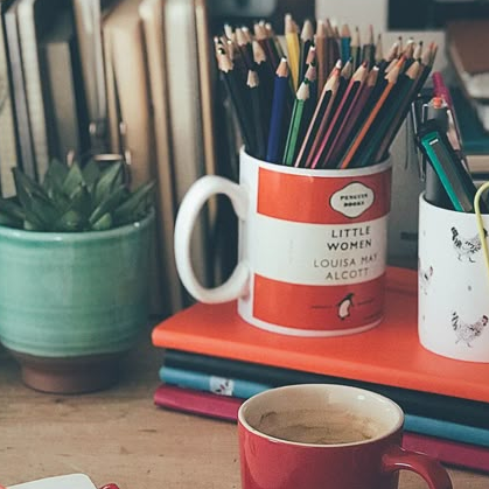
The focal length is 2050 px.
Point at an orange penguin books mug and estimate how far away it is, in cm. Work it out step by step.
Pixel: (298, 246)
Opposite edges: (176, 225), (384, 260)
Size in the image = sqrt((384 - 176)^2 + (260 - 225)^2) = 211 px
True size ≈ 11.4 cm
Depth = focal length * true size / size in the image = 2050 * 11.4 / 211 = 110.8 cm
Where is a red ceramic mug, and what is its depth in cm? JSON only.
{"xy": [327, 487], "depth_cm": 91.8}
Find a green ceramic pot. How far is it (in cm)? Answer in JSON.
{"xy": [68, 300], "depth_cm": 112.3}
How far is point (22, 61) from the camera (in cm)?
119.6
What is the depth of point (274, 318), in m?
1.114
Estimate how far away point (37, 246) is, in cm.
112.2
